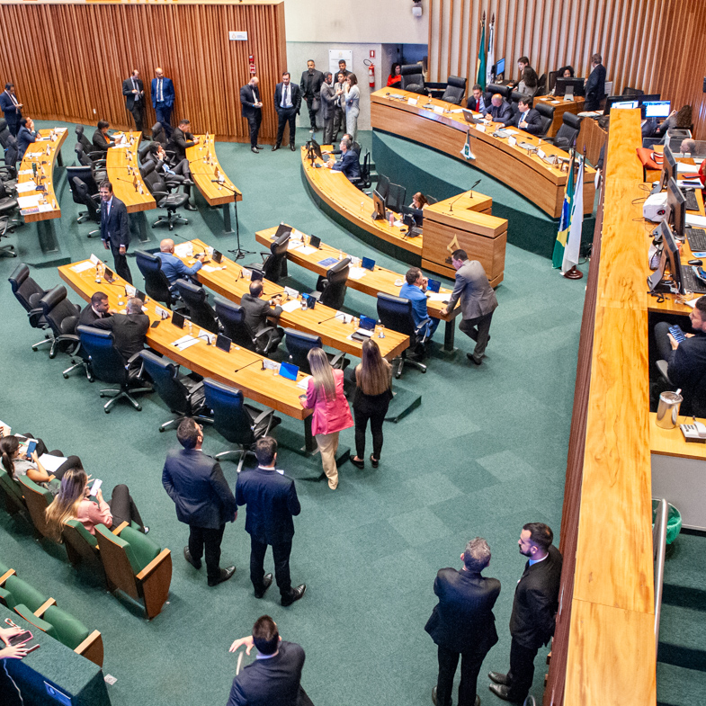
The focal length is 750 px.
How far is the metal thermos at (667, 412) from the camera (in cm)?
450.0
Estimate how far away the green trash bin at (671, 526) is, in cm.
437.1
